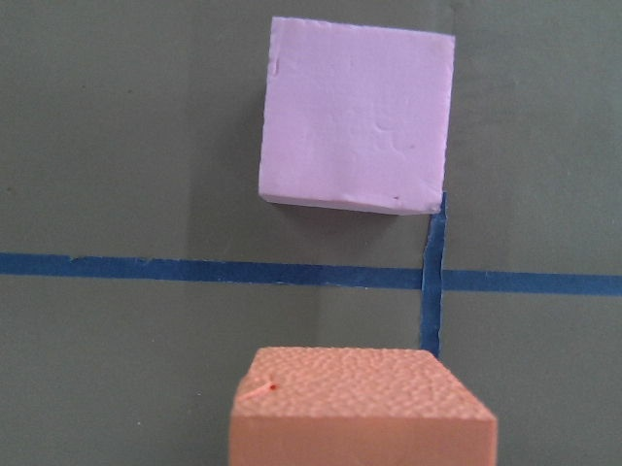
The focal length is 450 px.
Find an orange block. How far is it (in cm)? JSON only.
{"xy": [364, 411], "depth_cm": 8.7}
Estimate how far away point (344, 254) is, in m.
0.206
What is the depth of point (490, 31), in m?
0.207
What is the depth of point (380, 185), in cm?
14.7
